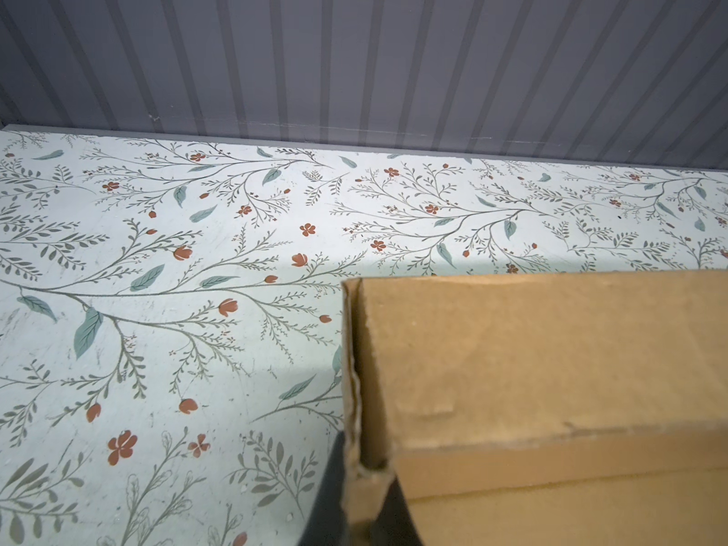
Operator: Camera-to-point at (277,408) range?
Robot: about 209 mm
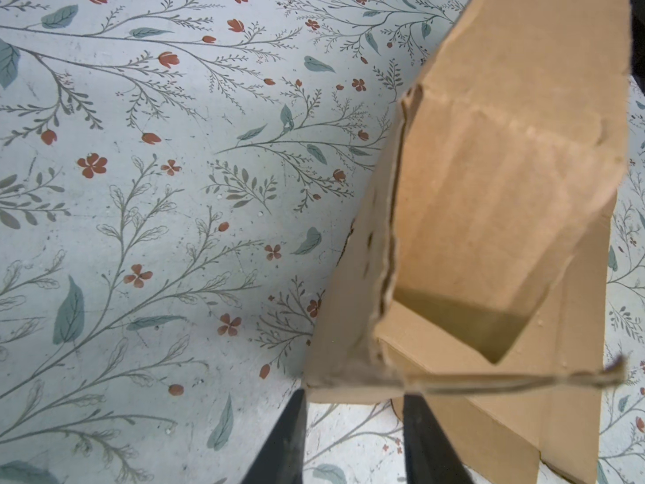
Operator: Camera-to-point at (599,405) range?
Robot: about 236 mm
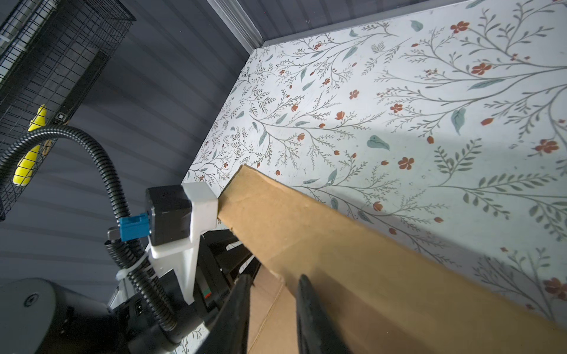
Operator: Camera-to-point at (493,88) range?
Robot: about 220 mm
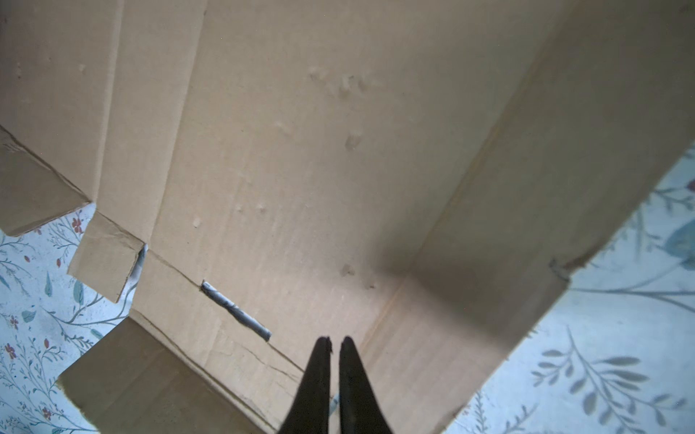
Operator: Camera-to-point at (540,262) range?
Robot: about 103 mm
